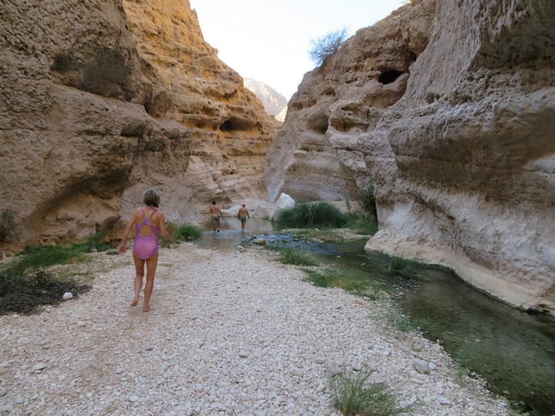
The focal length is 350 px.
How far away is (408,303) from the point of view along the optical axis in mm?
5309

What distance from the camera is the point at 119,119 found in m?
8.42

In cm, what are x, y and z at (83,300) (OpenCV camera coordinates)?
(-253, 121, 451)

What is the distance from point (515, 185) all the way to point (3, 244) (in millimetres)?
9038

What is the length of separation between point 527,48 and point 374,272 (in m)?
4.54

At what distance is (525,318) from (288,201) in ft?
44.2

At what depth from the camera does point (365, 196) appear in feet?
45.3

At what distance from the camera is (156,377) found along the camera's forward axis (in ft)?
9.66

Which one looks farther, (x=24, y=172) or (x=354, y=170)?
(x=354, y=170)

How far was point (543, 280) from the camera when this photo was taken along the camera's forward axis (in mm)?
5051

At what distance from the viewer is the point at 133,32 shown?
22.8 m

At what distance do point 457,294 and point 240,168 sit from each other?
76.9ft

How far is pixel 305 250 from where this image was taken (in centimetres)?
900

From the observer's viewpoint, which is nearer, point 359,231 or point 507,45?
point 507,45

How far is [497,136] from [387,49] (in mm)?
12523

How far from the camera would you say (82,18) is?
303 inches

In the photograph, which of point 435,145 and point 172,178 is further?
point 172,178

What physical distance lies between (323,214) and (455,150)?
7623mm

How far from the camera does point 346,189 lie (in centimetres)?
1703

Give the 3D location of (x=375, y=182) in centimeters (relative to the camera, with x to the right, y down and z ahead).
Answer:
(374, -96, 1323)

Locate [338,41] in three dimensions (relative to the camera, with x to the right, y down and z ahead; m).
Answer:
(3.60, -9.76, 20.28)

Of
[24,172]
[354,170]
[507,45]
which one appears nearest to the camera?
[507,45]

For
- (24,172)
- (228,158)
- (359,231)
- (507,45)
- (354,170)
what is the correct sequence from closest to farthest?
(507,45), (24,172), (359,231), (354,170), (228,158)
